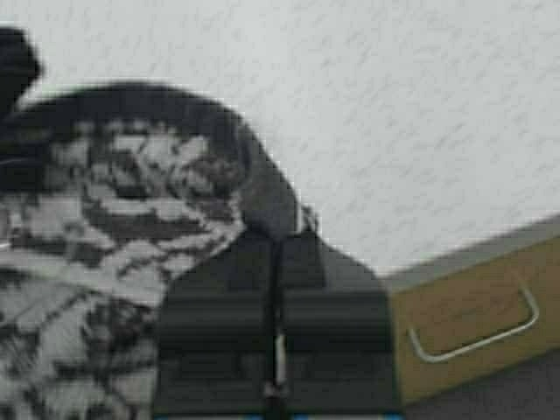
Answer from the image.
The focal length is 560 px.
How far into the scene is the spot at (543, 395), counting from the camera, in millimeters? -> 956 mm
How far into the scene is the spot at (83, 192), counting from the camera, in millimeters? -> 224 mm
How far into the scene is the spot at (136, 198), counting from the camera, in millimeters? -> 221 mm
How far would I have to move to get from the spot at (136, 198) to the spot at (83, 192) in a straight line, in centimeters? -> 2.2 cm
